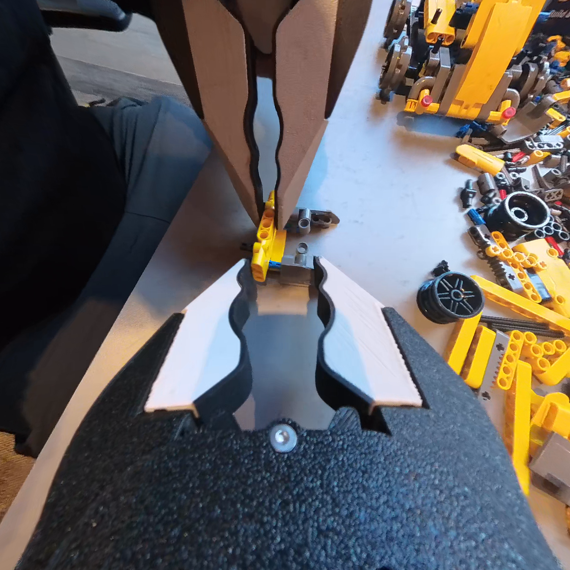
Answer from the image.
What's the range from the camera to the loose grey connector at pixel <308, 220>? Roughly is fine. Reply in plain English.

I'd say 168 millimeters.

For my depth test, please say which of the surface at <497, 468> and the built yellow vehicle at pixel <478, 61> is the farther object. Reply in plain English.

The built yellow vehicle at pixel <478, 61> is further.

The beam at pixel <267, 234> is how far from the camera? Roughly is fine. Reply in plain English.

145 millimeters, roughly.

How far off is the grey block at pixel <296, 271> from whoever took this picture? Roughly is fine. Reply in plain English.

Looks like 149 millimeters.

Give the depth of the surface at <491, 43> relative to the camera. Roughly is fine. Reply in plain English.

166 millimeters or so.

